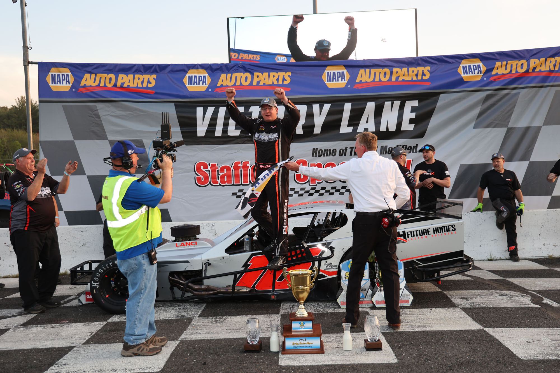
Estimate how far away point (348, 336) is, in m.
3.600
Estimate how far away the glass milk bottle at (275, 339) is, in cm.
364.6
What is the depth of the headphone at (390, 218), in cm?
400.8
